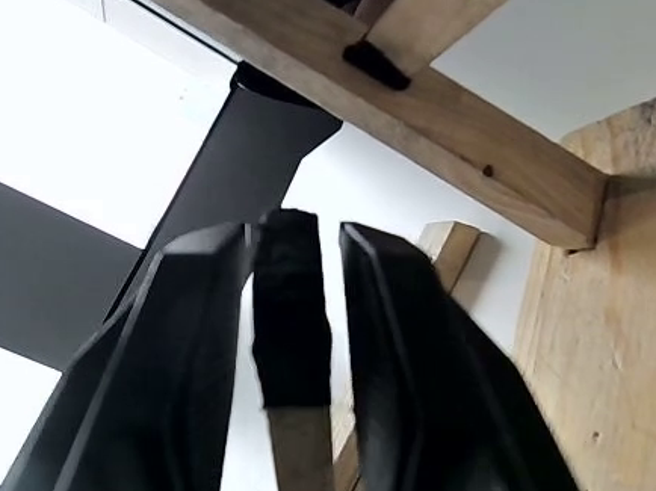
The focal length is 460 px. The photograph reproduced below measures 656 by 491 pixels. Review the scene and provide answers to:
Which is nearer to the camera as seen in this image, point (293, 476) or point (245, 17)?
point (293, 476)

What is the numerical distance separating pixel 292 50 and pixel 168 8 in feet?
0.19

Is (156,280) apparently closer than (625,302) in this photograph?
Yes

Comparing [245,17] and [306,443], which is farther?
[245,17]

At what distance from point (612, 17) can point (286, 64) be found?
0.780 ft

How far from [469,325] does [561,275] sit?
0.15 meters

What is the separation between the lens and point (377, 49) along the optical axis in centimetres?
17.6

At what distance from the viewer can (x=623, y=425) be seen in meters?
0.16

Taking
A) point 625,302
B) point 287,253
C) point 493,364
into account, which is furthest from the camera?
point 625,302

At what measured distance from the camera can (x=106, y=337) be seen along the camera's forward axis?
0.07 metres

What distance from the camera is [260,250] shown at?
88mm

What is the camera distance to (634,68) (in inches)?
10.39

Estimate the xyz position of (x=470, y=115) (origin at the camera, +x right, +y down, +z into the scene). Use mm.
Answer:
(57, -53, 190)

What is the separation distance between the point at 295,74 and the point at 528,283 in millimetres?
138

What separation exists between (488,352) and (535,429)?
0.038ft

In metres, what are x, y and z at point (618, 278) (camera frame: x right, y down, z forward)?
(0.105, 0.012, 0.180)

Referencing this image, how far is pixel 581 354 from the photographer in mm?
179

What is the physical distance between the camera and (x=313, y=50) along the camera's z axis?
0.18 m

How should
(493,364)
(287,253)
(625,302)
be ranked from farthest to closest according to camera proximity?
1. (625,302)
2. (287,253)
3. (493,364)

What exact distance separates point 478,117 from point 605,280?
0.08 m

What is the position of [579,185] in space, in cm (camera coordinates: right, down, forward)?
(10.1, -2.5, 19.8)

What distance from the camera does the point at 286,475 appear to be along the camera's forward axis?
95mm

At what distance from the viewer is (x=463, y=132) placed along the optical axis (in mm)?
188
